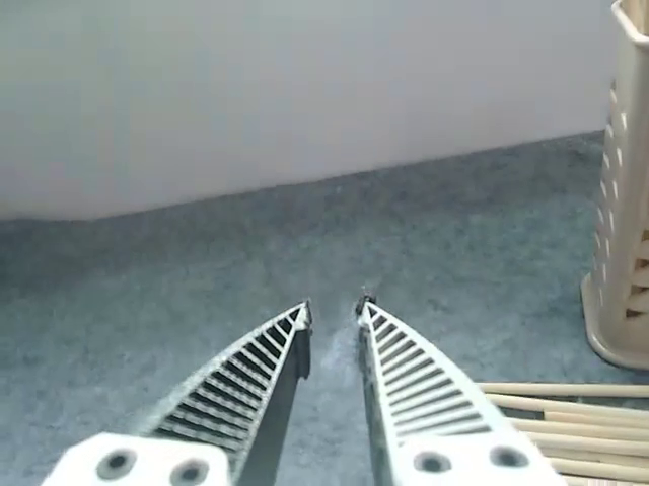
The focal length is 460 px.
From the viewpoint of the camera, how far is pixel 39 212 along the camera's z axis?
0.517m

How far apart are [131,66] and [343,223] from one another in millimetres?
241

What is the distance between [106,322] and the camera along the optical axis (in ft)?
1.185

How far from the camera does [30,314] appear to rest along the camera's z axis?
0.396 meters

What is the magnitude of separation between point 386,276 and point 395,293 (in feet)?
0.063

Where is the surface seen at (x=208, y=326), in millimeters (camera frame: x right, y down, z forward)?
(-83, 60, 329)

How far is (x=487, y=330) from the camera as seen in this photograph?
270 millimetres

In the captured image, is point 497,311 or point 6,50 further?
point 6,50

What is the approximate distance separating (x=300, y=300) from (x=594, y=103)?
32.5cm

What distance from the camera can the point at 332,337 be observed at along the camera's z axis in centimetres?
29.3

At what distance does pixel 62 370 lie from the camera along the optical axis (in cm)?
32.7

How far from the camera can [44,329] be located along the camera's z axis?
0.374 metres

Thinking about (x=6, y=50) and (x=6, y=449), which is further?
(x=6, y=50)

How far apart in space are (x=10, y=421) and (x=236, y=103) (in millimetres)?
309

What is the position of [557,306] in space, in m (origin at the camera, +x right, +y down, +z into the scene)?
(0.138, 0.038, 0.273)

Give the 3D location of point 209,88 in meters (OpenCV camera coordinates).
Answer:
(-0.107, -0.144, 0.427)

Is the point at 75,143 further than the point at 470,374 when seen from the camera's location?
Yes

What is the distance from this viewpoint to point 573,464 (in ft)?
0.639

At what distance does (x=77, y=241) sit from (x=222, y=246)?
18.2cm

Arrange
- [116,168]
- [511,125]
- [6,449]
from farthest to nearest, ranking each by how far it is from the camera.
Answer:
[116,168] → [511,125] → [6,449]

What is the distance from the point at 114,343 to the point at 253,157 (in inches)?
8.74

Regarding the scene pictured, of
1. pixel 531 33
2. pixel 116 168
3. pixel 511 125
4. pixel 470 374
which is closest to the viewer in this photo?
pixel 470 374

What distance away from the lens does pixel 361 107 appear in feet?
1.417
